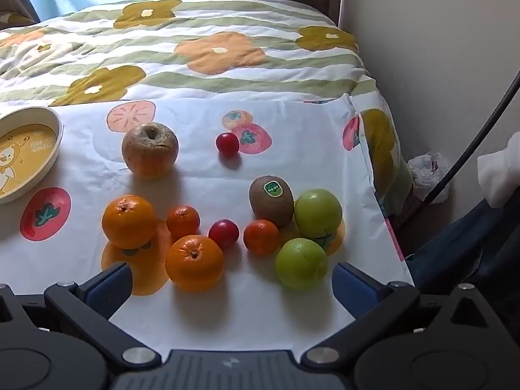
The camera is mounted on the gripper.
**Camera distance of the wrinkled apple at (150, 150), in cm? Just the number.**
35.3

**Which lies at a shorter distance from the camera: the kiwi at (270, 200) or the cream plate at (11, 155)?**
kiwi

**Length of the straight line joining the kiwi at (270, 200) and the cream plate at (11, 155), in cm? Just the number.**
40.9

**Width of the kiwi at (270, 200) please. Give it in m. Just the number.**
0.049

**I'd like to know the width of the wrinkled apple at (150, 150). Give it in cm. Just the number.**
7.0

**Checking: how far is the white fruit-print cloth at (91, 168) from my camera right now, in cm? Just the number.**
40.9

